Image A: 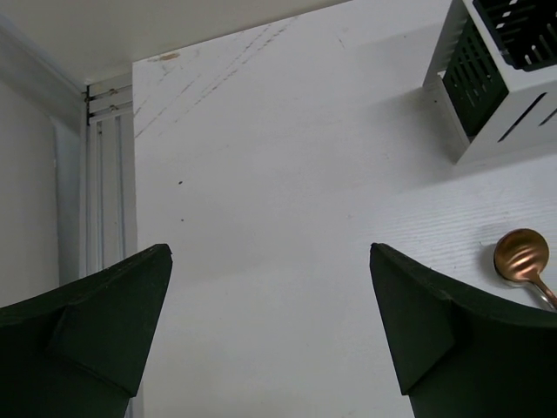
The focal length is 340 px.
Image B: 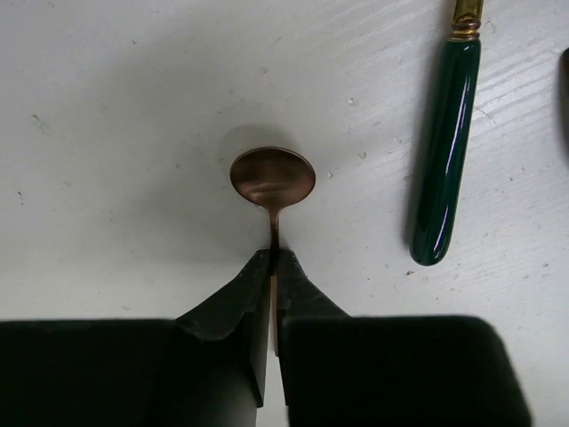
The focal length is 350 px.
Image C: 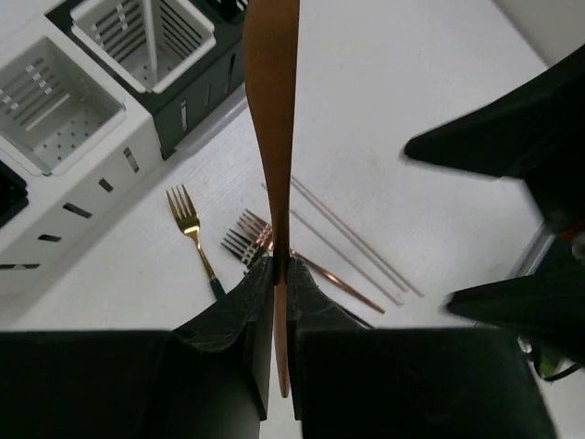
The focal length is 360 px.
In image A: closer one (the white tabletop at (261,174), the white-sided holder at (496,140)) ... The white-sided holder
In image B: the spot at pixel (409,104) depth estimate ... 11.3 centimetres
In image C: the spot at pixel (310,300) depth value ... 9.5 centimetres
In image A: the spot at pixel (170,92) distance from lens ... 46.2 centimetres
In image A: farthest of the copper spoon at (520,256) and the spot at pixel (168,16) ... The spot at pixel (168,16)
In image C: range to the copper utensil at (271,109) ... 11.0 centimetres
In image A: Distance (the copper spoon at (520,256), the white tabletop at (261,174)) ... 27.2 centimetres
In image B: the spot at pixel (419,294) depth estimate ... 16.2 centimetres
